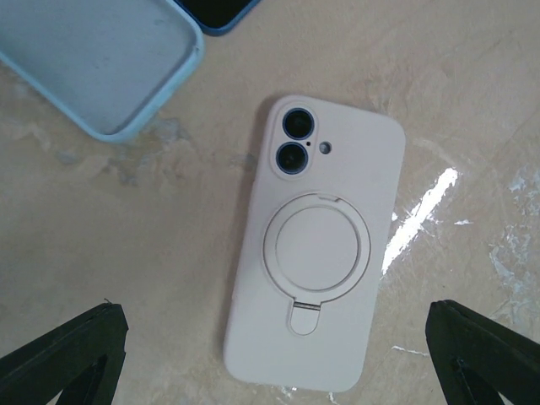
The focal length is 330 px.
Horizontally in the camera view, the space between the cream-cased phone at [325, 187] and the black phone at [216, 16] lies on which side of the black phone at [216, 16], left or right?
right
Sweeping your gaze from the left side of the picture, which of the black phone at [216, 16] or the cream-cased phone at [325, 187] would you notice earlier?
the black phone
